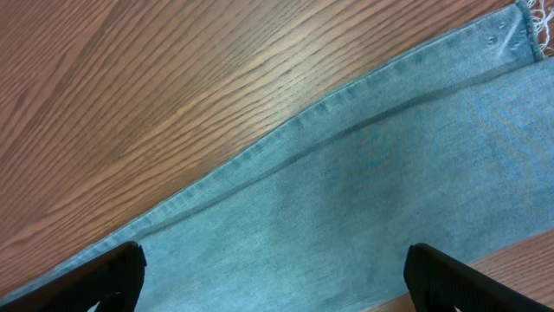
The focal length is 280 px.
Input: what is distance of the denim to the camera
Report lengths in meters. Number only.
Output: 0.249
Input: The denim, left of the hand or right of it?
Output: right
